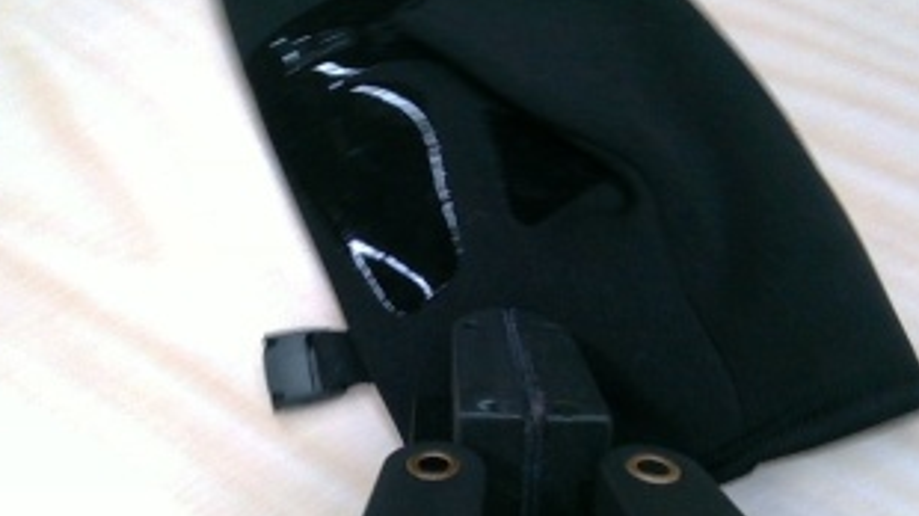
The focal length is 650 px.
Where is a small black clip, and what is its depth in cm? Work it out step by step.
Location: (303, 363)
Edge pixels: (307, 330), (320, 397)
Apparent size = sqrt((320 - 307)**2 + (397 - 330)**2) = 68 px
True size ~ 1.3 cm
Depth = focal length * true size / apparent size = 650 * 1.3 / 68 = 12.4 cm
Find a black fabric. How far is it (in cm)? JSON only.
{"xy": [644, 182], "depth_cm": 11.6}
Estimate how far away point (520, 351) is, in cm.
8.8
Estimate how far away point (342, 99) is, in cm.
13.2
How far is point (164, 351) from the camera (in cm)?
12.3
